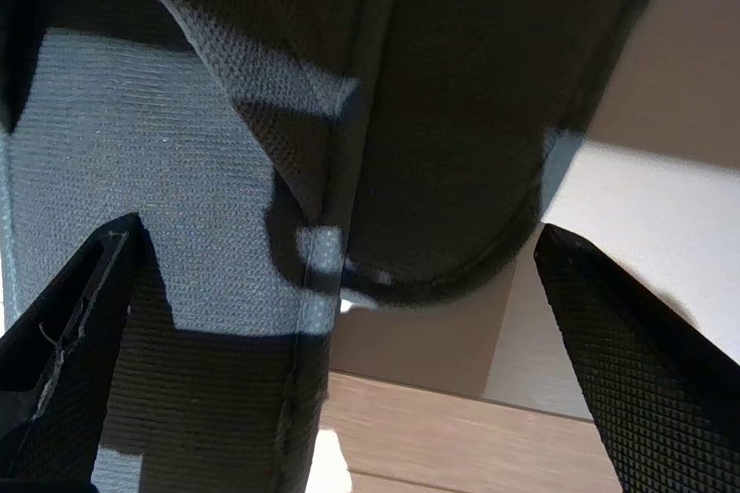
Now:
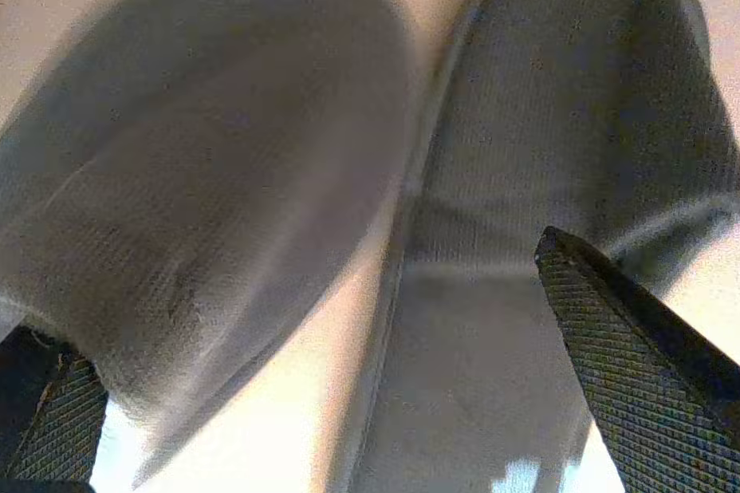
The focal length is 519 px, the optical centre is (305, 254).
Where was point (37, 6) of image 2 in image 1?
out of view
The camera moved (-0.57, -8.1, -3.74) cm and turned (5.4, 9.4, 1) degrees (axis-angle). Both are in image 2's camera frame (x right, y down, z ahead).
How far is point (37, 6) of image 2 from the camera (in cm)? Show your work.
Same point in image 1: out of view, so can't triangulate
Depth ≈ 16.5 cm
